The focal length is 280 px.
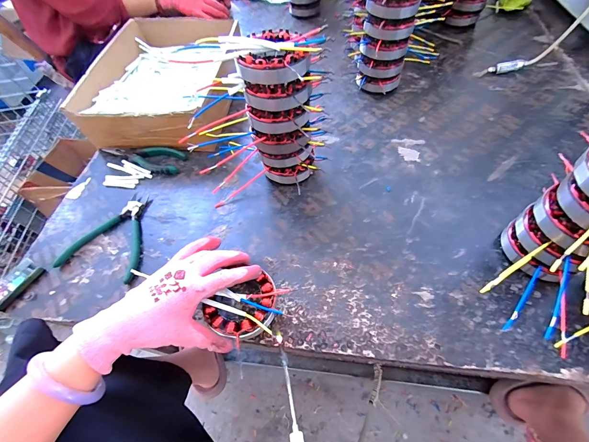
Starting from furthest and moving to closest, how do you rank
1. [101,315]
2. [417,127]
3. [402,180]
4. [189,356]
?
[189,356] > [417,127] > [402,180] > [101,315]

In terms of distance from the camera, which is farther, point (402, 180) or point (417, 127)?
point (417, 127)

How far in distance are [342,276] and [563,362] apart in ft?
0.803

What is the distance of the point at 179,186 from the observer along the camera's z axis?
1.551 feet

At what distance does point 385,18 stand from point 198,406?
0.994 meters

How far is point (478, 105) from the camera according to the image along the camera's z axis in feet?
1.766

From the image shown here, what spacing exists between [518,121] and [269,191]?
460 millimetres

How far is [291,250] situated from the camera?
39.8 cm

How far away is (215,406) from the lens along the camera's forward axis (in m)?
0.776

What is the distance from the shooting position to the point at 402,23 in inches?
19.29

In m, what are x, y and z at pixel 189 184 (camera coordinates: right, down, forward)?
(-0.176, -0.061, 0.476)

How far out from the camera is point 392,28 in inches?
19.45

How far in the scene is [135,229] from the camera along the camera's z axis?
0.427m

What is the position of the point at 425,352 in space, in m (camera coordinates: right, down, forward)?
(0.146, 0.146, 0.315)

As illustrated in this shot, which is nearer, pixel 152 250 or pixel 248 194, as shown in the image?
pixel 152 250

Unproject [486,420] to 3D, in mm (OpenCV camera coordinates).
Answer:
(474, 491, 697)

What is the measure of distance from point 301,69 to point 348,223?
0.212 meters

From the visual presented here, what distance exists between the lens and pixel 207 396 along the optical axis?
0.644 m

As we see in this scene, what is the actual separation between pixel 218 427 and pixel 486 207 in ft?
2.680

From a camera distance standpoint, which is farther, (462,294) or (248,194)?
(248,194)

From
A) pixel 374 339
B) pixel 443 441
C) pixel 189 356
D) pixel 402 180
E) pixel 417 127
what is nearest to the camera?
pixel 374 339

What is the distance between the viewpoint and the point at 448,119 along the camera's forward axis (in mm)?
526

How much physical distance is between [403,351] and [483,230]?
0.687 feet
